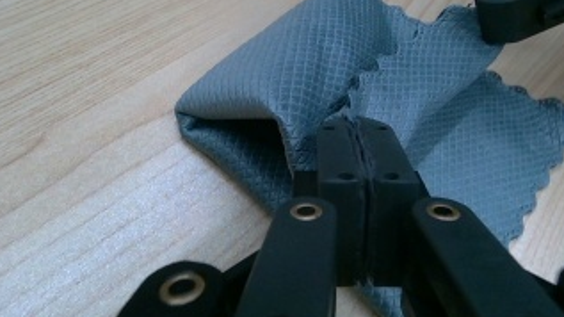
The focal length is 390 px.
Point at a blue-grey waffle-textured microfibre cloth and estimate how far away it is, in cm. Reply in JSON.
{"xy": [351, 61], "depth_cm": 12.8}
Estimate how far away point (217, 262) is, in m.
0.12
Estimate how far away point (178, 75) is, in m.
0.15
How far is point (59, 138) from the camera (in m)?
0.13
